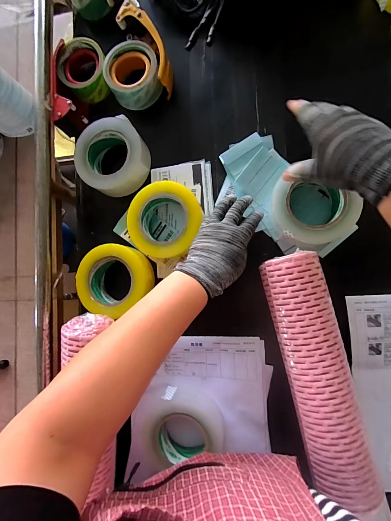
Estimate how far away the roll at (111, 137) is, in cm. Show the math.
Endpoints: (117, 115), (116, 197)
Real size ≈ 14.6 cm
Size in pixels = √((117 - 116)² + (197 - 115)²) = 82 px
Focal length ≈ 250 px
Depth = focal length × real size / size in pixels = 250 × 14.6 / 82 = 44.5 cm
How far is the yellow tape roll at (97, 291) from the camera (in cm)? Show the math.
Endpoints: (75, 281), (154, 281)
Real size ≈ 13.8 cm
Size in pixels = 154 - 75 = 79 px
Depth = focal length × real size / size in pixels = 250 × 13.8 / 79 = 43.7 cm
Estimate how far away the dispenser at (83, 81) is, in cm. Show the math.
Endpoints: (73, 38), (77, 137)
Real size ≈ 18.1 cm
Size in pixels = √((77 - 73)² + (137 - 38)²) = 99 px
Depth = focal length × real size / size in pixels = 250 × 18.1 / 99 = 45.7 cm
